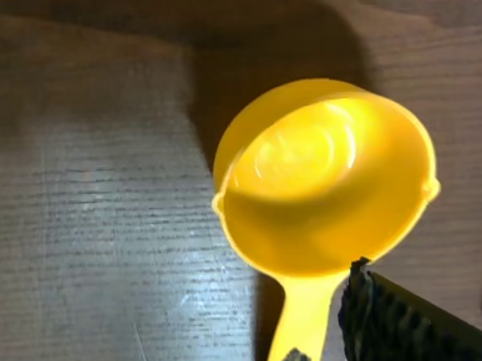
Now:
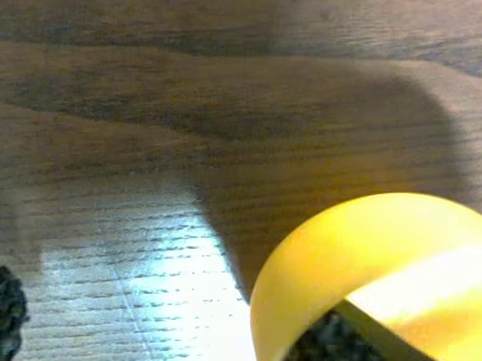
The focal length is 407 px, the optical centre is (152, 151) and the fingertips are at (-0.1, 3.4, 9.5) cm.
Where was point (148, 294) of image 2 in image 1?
[140, 170]
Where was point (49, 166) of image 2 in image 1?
[70, 66]
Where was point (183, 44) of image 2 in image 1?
out of view
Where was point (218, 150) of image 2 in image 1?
[193, 55]
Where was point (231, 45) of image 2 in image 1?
out of view
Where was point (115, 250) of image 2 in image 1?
[116, 134]
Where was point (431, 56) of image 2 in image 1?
out of view
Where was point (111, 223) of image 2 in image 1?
[113, 112]
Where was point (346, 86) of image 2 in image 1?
[284, 11]
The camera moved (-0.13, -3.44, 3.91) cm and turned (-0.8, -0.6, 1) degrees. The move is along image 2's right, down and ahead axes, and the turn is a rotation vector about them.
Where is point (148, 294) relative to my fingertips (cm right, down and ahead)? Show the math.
Match in image 1: (140, 170)
Lens distortion: small
Corrected for the turn = (140, 170) rotated by (0.8, 0.6, -1) degrees = (145, 164)
Disparity in y = 164 - 294 = -130 px
Pixels from centre = 164 - 151 = 13 px
Depth = (focal length * move down - pixels from centre * move ahead) / disparity = (407 * (-3.44) - 13 * 3.91) / (-130) = (-1400.08 - 50.83) / (-130) = -1450.91 / (-130) = 11.2 cm
Right of the camera = (x - centre x) * depth / focal length = (148 - 152) * 11.2 / 407 = -0.1 cm
Down from the camera = (y - centre y) * depth / focal length = (294 - 151) * 11.2 / 407 = 3.9 cm
From the fingertips = (right, down, depth) - fingertips = (-0.1, 3.9, 11.2) - (-0.1, 3.4, 9.5) = (0.0, 0.5, 1.7) cm
Between the fingers? maybe
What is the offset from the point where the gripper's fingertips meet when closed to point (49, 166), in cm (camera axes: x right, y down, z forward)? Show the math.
Match in image 1: (70, 66)
Lens distortion: small
Corrected for the turn = (70, 66) rotated by (0.8, 0.6, -1) degrees = (73, 62)
Disparity in y = 62 - 166 = -104 px
Pixels from centre = 62 - 151 = -89 px
Depth = (focal length * move down - pixels from centre * move ahead) / disparity = (407 * (-3.44) - (-89) * 3.91) / (-104) = (-1400.08 - (-347.99)) / (-104) = -1052.09 / (-104) = 10.1 cm
Right of the camera = (x - centre x) * depth / focal length = (49 - 152) * 10.1 / 407 = -2.6 cm
Down from the camera = (y - centre y) * depth / focal length = (166 - 151) * 10.1 / 407 = 0.4 cm
From the fingertips = (right, down, depth) - fingertips = (-2.6, 0.4, 10.1) - (-0.1, 3.4, 9.5) = (-2.5, -3.0, 0.6) cm
Between the fingers? no
